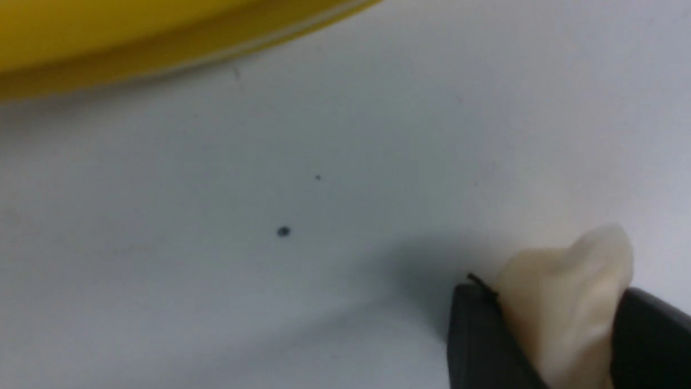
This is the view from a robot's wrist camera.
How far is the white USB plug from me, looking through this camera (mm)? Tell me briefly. I can't spot any white USB plug.
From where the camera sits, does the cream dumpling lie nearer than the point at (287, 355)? yes
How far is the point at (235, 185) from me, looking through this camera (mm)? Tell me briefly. The point at (235, 185) is at a depth of 108 mm.
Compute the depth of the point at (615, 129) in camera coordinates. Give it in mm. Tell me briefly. The point at (615, 129) appears at a camera distance of 110 mm.
